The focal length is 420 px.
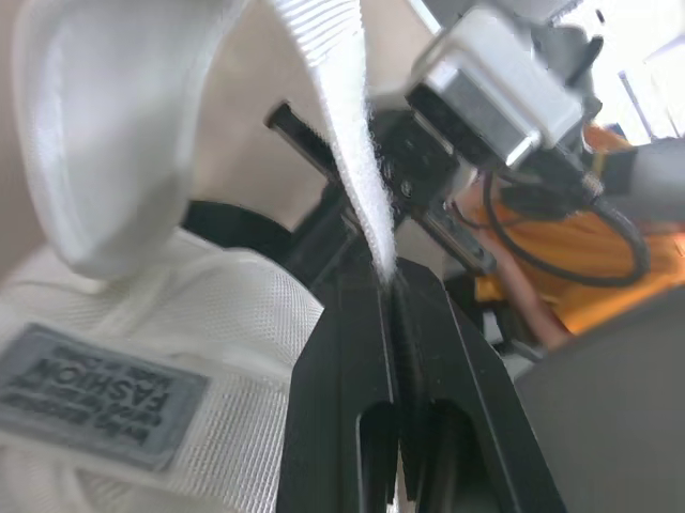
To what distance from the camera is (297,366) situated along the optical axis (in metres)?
0.064

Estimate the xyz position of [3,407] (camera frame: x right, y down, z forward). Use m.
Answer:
(-0.060, 0.026, 0.073)

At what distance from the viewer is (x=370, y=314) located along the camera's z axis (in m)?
0.069

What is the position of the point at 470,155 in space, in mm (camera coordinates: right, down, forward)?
(43, -36, 147)

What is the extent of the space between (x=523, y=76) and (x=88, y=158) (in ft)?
0.367

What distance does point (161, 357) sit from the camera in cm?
9.3

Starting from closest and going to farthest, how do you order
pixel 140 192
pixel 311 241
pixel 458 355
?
pixel 458 355 → pixel 140 192 → pixel 311 241

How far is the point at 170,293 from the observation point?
0.116m

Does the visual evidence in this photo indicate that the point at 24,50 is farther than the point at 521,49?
No

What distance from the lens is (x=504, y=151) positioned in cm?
12.4

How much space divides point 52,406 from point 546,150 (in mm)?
153

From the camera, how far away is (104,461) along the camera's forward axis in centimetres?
7.6

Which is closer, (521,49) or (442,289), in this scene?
(442,289)

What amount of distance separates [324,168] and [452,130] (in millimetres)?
57

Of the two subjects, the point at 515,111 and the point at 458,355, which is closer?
the point at 458,355

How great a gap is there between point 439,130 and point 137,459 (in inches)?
5.16

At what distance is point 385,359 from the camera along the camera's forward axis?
0.205 ft

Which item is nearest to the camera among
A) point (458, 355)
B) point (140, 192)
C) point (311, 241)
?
point (458, 355)

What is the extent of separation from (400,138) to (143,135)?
9.3 centimetres

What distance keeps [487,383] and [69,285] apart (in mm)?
98

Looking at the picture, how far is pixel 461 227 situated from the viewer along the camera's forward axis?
189 millimetres

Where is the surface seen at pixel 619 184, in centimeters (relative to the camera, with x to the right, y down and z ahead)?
(21.5, -5.8, 32.9)

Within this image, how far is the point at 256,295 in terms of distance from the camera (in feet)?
0.402
